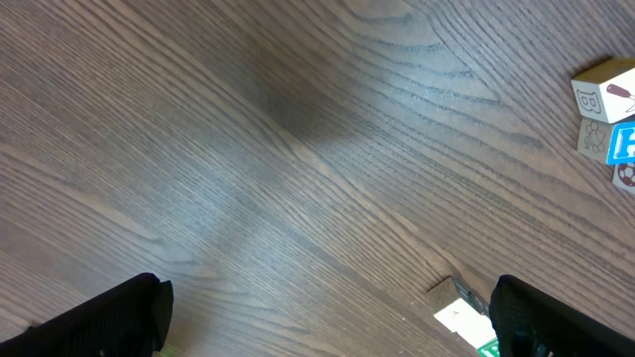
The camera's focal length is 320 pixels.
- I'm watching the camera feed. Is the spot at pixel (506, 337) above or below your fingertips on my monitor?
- Below
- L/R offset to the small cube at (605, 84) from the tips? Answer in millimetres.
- 186 millimetres right
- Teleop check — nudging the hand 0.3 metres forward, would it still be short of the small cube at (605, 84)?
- No
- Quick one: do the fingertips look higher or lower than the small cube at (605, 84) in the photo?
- Lower
